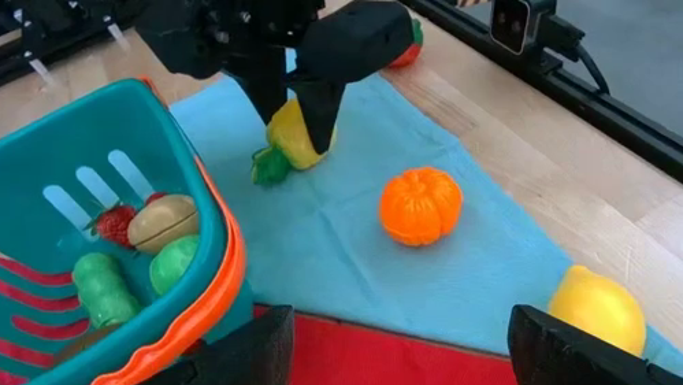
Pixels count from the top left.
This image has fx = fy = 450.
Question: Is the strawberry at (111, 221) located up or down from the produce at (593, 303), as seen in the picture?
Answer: up

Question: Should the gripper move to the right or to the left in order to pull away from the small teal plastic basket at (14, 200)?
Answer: right

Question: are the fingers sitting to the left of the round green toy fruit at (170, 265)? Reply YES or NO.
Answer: NO

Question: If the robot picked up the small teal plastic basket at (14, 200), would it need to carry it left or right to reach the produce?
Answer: right

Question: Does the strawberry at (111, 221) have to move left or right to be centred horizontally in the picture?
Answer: right

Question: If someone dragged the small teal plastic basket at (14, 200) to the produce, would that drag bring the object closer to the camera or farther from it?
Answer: closer

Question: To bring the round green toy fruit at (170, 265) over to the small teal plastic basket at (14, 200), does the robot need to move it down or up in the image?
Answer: up

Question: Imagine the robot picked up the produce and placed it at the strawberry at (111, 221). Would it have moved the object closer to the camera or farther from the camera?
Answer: farther

